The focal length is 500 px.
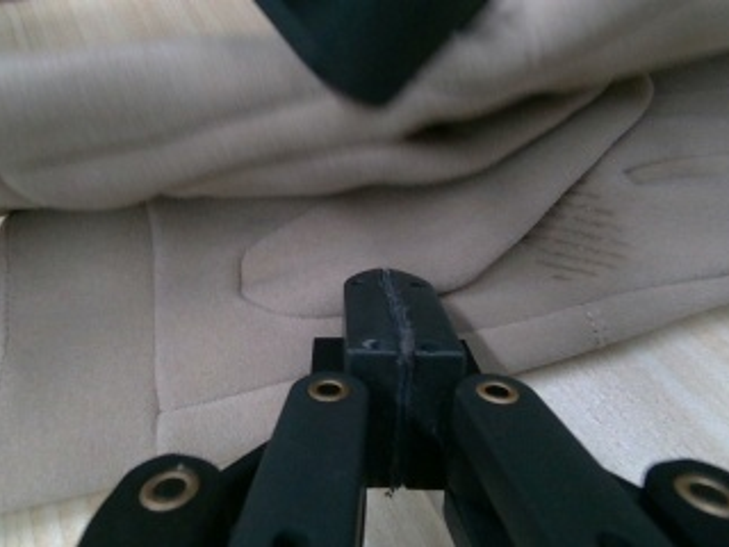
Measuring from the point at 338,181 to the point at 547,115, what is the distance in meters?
0.058

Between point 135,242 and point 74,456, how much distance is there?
5.2cm

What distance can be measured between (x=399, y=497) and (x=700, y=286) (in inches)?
3.00

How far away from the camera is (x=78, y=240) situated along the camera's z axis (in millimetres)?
121

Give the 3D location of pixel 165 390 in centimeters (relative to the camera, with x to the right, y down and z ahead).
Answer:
(-4.0, 2.4, 9.7)

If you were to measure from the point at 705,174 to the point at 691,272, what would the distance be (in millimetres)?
39

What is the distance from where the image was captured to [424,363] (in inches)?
2.87

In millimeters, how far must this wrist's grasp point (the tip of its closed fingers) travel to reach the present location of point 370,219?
22

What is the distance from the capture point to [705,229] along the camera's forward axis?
117 mm

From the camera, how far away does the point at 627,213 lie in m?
0.124

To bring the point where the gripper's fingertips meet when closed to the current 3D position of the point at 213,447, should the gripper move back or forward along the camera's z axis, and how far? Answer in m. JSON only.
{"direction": "back", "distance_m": 0.022}

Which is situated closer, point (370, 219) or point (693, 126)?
point (370, 219)

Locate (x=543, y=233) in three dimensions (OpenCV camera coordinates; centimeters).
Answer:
(4.3, -1.0, 12.4)

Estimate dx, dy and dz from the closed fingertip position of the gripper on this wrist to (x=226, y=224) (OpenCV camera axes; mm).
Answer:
(-37, -19, 10)

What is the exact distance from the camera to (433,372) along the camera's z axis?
7.3cm

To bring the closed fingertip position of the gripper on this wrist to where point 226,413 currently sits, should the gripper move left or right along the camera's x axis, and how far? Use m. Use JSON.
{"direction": "left", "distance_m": 0.028}

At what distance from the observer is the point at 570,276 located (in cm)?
11.2

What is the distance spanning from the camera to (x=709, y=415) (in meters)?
0.114

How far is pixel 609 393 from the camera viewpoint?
0.099 meters

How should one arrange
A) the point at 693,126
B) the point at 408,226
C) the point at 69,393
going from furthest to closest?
the point at 693,126, the point at 408,226, the point at 69,393

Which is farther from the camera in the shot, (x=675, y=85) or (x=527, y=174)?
(x=675, y=85)

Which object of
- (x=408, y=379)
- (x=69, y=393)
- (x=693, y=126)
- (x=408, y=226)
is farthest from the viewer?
(x=693, y=126)

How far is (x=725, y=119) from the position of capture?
0.477 ft

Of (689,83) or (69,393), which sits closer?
(69,393)

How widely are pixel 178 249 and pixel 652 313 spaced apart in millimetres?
106

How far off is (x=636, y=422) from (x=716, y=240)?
0.158 feet

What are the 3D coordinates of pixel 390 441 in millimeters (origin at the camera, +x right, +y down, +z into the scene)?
(4, 25, 76)
